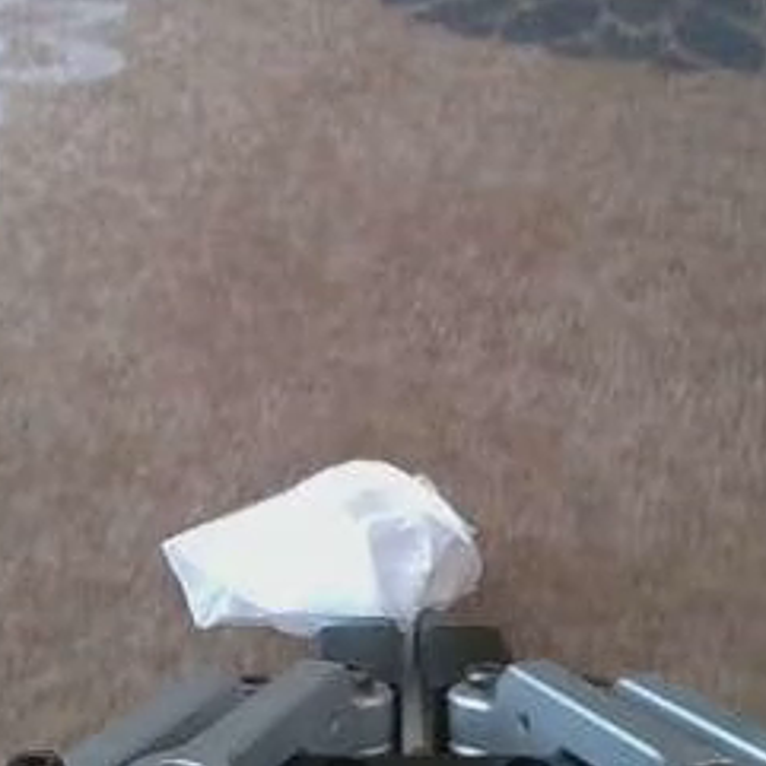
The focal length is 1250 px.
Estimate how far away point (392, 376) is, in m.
0.312
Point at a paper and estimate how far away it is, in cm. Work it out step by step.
Location: (363, 541)
Opposite edges: (196, 620), (449, 509)
Span in the image = √((449 - 196)² + (620 - 509)²) = 276 px
True span ≈ 4.8 cm
Depth = focal length · true span / span in the image = 1250 · 4.8 / 276 = 21.7 cm
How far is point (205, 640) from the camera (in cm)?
24.0
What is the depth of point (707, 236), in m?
0.367
